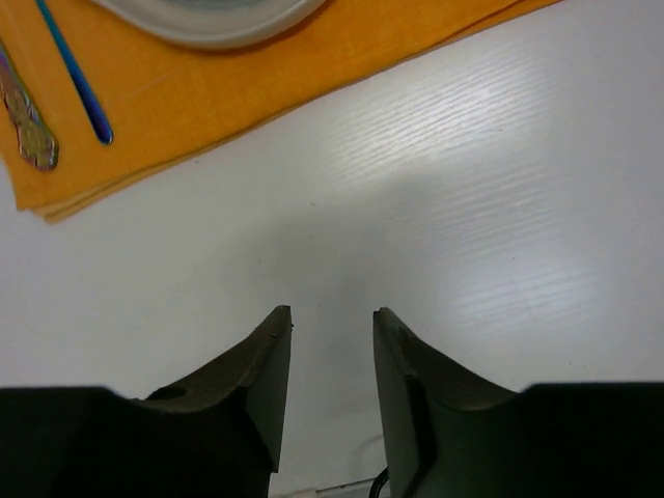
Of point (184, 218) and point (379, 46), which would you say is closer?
point (379, 46)

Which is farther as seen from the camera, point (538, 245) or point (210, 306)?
point (210, 306)

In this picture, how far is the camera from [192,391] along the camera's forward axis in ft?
0.24

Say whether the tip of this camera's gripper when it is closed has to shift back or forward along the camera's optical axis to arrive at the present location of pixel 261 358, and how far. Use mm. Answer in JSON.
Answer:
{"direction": "back", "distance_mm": 55}

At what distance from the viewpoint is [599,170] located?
0.720 feet

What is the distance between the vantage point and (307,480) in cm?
28.2

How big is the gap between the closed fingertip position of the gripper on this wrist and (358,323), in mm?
109

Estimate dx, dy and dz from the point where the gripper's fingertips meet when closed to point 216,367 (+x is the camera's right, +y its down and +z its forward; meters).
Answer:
(-0.024, 0.003, -0.060)

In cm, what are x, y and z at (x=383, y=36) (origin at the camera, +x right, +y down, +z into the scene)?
(2.3, -11.6, 21.7)

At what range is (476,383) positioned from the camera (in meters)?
0.08

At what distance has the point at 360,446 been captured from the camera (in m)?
0.27

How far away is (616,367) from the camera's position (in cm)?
23.8

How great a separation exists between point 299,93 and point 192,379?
0.616 feet

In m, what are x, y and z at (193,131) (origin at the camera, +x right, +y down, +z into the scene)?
(-0.087, -0.073, 0.242)

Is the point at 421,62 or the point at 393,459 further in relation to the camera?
the point at 421,62

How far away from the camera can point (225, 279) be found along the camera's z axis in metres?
0.26

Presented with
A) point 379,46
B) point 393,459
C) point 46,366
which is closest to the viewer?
point 393,459

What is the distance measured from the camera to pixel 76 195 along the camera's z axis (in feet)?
0.86

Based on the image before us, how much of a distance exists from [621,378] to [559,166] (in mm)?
131

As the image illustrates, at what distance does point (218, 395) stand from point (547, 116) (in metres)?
0.22

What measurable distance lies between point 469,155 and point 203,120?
15.5 centimetres

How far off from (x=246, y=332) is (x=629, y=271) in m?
0.23

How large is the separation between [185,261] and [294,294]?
75 millimetres

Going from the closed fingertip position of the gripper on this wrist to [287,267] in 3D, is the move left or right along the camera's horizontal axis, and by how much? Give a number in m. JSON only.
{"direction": "left", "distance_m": 0.029}

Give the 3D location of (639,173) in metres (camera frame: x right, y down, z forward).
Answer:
(0.161, -0.043, 0.217)

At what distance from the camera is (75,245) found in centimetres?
27.3

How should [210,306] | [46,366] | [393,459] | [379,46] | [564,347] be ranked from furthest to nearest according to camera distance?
[46,366]
[210,306]
[564,347]
[379,46]
[393,459]
